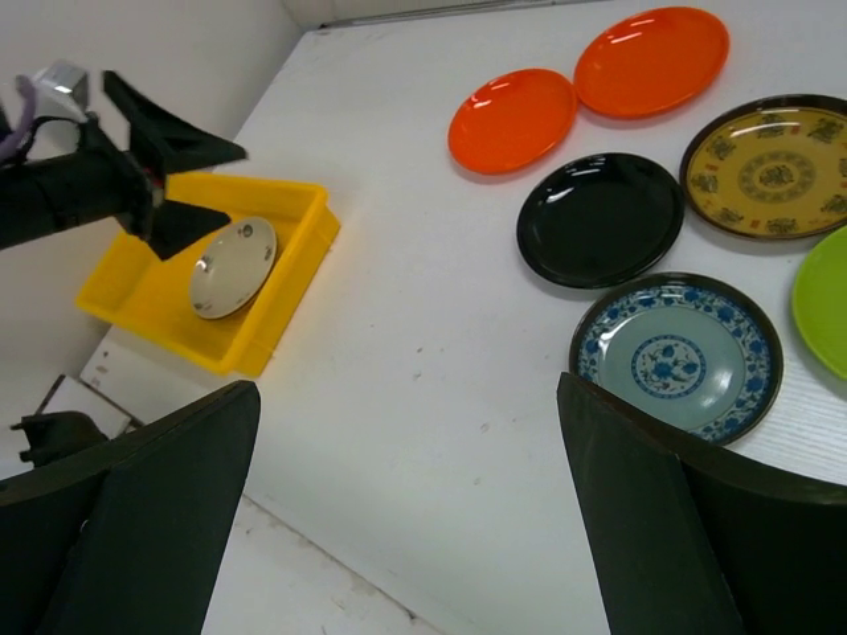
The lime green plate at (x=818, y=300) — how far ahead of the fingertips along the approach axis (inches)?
6.8in

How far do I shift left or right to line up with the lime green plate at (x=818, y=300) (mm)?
Right 293mm

